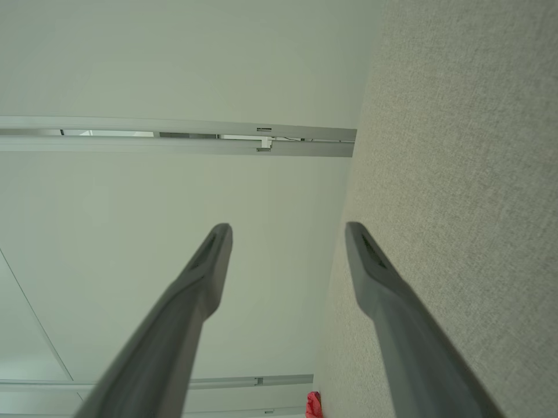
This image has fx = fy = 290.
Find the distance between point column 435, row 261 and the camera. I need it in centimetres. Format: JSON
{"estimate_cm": 19.5}
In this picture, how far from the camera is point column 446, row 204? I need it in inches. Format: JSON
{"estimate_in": 7.2}
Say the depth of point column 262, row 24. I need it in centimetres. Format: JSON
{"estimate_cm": 54.6}
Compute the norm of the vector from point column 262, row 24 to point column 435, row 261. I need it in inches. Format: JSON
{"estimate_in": 21.5}
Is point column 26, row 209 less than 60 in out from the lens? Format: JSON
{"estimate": true}
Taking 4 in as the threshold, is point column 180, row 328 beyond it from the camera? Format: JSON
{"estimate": false}
